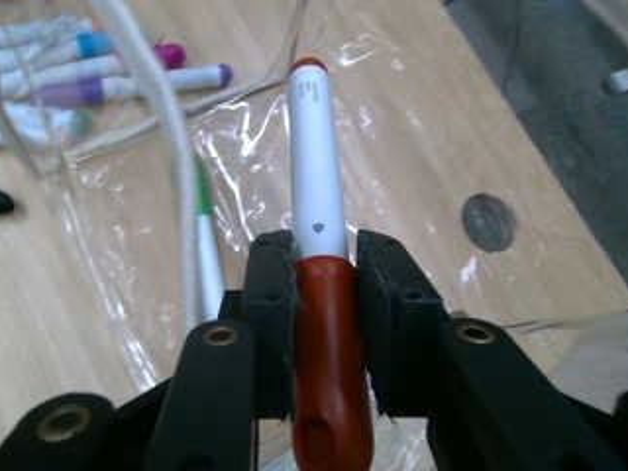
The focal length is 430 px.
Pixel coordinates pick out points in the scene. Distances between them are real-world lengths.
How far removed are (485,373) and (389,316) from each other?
20 mm

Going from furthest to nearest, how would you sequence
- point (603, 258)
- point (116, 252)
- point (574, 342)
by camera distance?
point (603, 258) → point (574, 342) → point (116, 252)

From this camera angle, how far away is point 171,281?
0.274 meters

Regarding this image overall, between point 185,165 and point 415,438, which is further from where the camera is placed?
point 415,438

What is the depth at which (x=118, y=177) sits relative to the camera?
282mm

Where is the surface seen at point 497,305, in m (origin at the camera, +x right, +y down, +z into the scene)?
(0.139, 0.053, 0.333)

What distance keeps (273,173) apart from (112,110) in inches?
4.82

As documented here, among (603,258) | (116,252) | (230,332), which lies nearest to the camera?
(230,332)

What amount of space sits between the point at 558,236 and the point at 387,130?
0.168 metres

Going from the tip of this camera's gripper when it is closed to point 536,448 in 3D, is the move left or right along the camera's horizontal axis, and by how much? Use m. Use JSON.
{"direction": "right", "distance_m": 0.023}

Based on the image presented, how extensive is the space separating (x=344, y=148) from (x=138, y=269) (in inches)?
6.96

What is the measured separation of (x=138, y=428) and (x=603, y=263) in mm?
409

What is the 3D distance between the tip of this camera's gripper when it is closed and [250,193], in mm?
201

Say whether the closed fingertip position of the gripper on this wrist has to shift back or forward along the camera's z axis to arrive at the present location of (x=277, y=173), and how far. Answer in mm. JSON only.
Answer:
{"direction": "forward", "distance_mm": 201}

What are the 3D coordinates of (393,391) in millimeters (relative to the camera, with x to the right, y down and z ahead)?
(14, 29, 79)

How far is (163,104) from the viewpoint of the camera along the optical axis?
91 millimetres

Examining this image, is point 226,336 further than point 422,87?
No

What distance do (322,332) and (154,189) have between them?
0.759 feet

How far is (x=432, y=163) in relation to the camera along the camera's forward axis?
1.159ft

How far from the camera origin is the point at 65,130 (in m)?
0.277

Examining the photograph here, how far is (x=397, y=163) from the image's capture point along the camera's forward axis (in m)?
0.344

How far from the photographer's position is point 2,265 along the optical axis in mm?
249

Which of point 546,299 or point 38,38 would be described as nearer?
point 38,38

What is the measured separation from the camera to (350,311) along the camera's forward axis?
0.095m

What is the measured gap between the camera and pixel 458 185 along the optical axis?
354 mm

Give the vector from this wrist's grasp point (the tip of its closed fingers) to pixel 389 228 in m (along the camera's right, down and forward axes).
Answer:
(0.055, -0.012, 0.213)

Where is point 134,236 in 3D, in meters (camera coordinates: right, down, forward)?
(-0.119, 0.001, 0.275)
